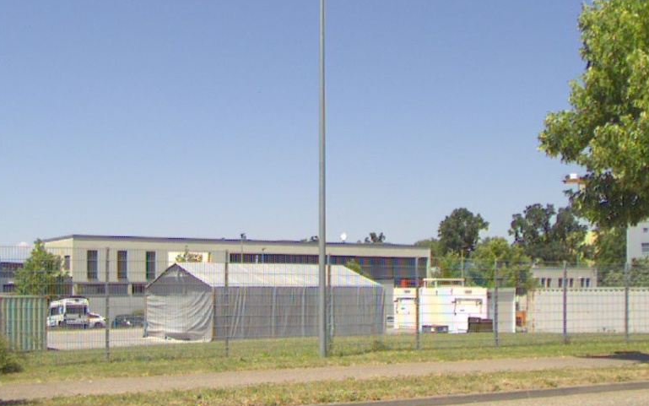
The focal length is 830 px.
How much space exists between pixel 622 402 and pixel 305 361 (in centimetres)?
531

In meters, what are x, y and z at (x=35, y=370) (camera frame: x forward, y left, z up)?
(11.86, 4.32, -2.40)

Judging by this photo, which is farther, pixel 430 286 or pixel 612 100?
pixel 430 286

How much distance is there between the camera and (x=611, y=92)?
53.9 ft

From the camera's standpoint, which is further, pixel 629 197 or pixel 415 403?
pixel 629 197

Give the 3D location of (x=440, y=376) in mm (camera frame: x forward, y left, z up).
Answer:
(10977, -1478, -2192)

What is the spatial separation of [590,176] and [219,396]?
36.4 feet

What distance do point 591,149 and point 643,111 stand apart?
102cm

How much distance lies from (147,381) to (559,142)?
9.96 m

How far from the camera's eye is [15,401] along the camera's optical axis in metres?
7.89

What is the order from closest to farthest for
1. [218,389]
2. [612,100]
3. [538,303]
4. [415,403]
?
[218,389] → [415,403] → [612,100] → [538,303]

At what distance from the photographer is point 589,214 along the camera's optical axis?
17.5 meters

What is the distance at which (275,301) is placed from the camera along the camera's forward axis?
4597cm

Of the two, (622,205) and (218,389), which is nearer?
(218,389)

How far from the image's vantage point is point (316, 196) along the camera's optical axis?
16.6m

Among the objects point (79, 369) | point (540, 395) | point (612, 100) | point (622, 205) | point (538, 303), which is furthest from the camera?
point (538, 303)

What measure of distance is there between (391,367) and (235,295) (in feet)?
106

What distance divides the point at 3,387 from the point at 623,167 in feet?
35.1

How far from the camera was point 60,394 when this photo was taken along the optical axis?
27.5 ft

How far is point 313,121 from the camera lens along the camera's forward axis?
1659 cm

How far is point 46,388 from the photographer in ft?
30.4

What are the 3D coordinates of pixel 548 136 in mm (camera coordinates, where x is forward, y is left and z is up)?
(16961, -4248, 1188)

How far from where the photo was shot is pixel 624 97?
15978 millimetres
